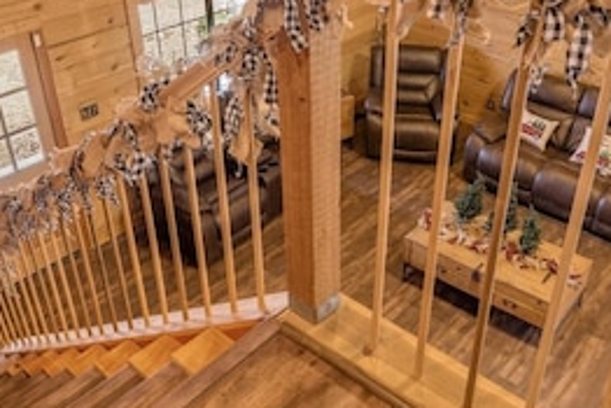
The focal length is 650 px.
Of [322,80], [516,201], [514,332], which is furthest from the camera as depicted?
[516,201]

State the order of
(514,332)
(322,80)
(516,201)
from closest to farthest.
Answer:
(322,80), (514,332), (516,201)

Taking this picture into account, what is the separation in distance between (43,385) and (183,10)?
332cm

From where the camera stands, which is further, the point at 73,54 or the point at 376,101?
the point at 376,101

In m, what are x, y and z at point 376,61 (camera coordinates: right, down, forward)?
(0.70, -1.41, 6.27)

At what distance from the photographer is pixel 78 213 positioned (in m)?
2.52

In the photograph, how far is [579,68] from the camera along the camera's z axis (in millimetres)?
943

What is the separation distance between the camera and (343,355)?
5.42 ft

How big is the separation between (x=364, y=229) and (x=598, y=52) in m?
4.48

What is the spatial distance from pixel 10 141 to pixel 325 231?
3771 millimetres

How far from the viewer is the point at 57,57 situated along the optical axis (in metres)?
4.64

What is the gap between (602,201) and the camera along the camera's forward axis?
16.4ft

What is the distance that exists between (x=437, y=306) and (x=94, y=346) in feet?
7.73

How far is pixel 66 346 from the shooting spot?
11.1 ft

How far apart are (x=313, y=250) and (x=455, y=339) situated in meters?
2.92

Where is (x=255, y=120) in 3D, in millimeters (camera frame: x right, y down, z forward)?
(-127, -220, 1659)

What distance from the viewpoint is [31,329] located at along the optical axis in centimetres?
403

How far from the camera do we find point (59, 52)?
4.65m

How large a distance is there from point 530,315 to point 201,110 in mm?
3125

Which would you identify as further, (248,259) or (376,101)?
(376,101)

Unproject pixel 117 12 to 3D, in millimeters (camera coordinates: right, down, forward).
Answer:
(-1410, -1452, 4844)

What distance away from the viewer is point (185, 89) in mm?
1655

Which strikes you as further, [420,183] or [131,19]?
[420,183]
